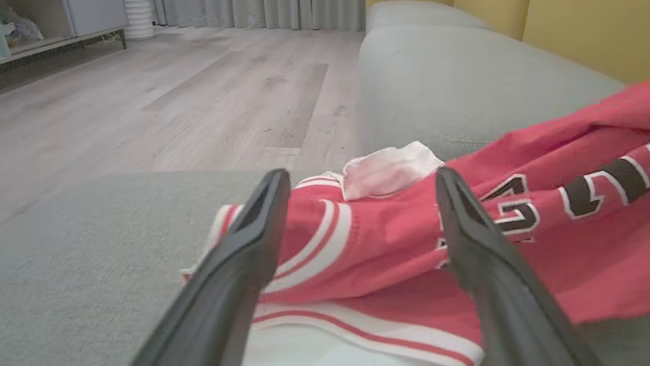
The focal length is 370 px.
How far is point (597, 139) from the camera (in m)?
0.21
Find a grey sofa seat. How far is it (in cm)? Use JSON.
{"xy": [458, 84], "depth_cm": 71.8}
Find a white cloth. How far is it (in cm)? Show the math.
Location: (381, 172)
Edge pixels: (342, 186), (434, 155)
Span in pixels = sqrt((434 - 342)^2 + (186 - 155)^2) = 97 px
Physical span: about 8.7 cm
Distance from the camera = focal length * physical span / span in pixels = 370 * 8.7 / 97 = 33.2 cm
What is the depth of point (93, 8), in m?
2.15
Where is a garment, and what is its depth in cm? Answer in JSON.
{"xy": [597, 181], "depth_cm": 19.4}
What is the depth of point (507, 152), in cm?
26.8
